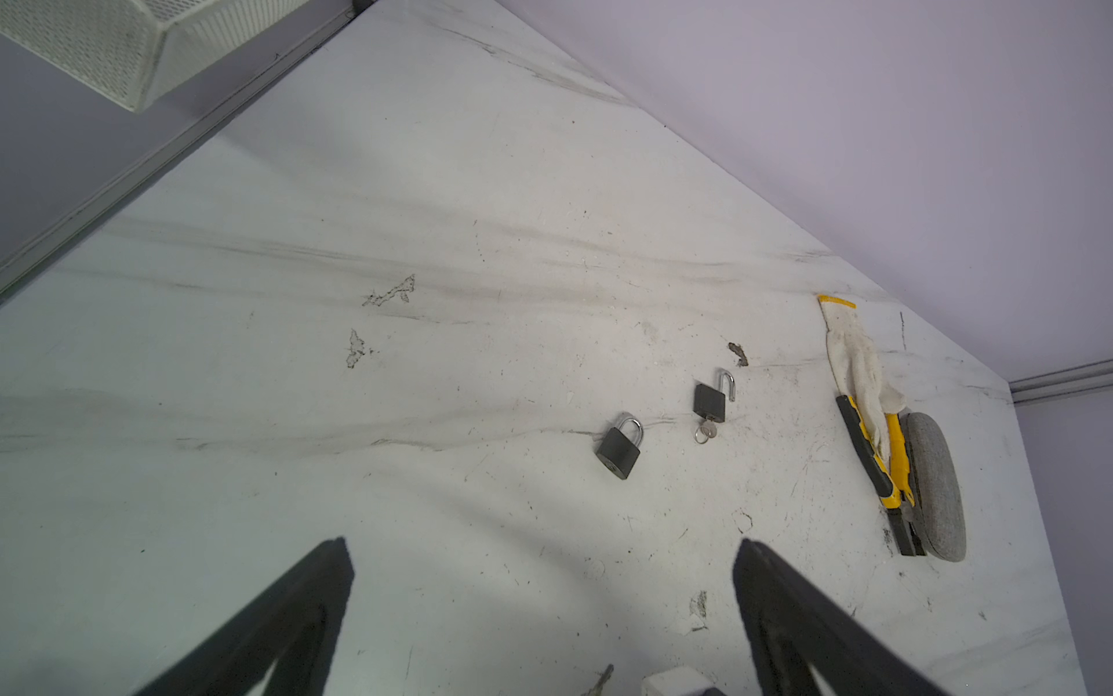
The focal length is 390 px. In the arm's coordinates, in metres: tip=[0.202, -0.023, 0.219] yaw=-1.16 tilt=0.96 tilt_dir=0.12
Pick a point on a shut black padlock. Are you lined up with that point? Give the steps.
Shut black padlock: at (619, 445)
Going straight down, the gripper lands at: (428, 549)
Offset right in the image ≈ 0.149 m
Offset up in the image ≈ 0.072 m
Image right, in the arm's axes = (cos(yaw), sin(yaw)) = (cos(-1.16), sin(-1.16)) = (0.399, -0.917)
Image up, in the arm's axes = (-sin(yaw), cos(yaw)) = (0.917, 0.399)
Move = offset right × image right + offset up × image up = 0.149 × (0.399, -0.917) + 0.072 × (0.917, 0.399) = (0.125, -0.108) m
Goal = tip + move = (0.202, -0.023) + (0.125, -0.108) = (0.327, -0.131) m
Distance to move = √(0.125² + (-0.108)²) = 0.165 m
Lined up (within 0.02 m)? 0.165 ≥ 0.02, so no
